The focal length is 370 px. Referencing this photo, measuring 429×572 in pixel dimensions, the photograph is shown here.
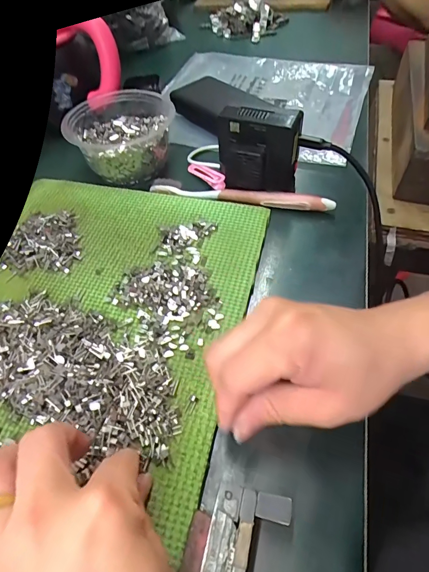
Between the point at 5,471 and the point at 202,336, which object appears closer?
the point at 5,471

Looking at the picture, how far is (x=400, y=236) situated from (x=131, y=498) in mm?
334

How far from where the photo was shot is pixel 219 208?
1.181 ft

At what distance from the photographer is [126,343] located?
0.884 ft

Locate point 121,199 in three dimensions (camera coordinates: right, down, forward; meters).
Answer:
(-0.096, -0.090, 0.380)

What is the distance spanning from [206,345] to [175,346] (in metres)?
0.02

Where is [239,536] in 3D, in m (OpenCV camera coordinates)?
(0.012, 0.124, 0.180)

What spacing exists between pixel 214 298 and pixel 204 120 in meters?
0.29

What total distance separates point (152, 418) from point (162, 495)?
0.144ft

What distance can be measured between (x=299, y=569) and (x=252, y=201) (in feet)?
0.96

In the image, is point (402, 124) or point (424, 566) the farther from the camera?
point (402, 124)

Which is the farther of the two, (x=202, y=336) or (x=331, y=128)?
(x=331, y=128)

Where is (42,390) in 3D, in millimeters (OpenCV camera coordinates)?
(-109, 66, 232)

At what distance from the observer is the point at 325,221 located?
0.35 m

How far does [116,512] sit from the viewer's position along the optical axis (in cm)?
14.0

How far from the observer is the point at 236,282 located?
0.999 feet

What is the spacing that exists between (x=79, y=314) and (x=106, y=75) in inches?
12.18

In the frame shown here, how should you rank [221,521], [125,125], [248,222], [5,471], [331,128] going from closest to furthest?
[5,471] < [221,521] < [248,222] < [125,125] < [331,128]

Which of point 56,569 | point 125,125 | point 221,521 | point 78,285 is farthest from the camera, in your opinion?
point 125,125

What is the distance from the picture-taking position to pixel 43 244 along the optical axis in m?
0.33

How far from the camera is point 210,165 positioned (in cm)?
40.2

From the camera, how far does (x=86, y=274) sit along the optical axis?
320 mm

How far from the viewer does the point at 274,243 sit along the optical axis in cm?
34.2
